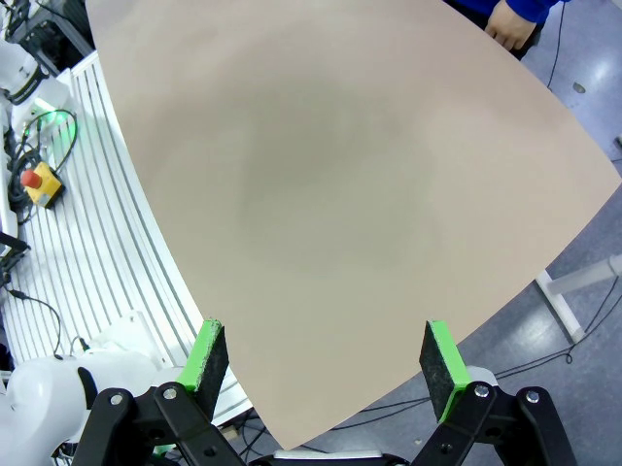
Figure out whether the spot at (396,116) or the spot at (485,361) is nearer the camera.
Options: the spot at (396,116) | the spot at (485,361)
the spot at (396,116)
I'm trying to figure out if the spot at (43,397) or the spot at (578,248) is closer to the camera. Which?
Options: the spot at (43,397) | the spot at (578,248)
the spot at (43,397)
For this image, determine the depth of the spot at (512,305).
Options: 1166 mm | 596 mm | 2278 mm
1166 mm
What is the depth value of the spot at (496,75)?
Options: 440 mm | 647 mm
440 mm
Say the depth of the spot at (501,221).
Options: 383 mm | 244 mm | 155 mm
383 mm
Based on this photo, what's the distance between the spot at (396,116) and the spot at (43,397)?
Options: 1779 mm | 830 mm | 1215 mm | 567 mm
567 mm
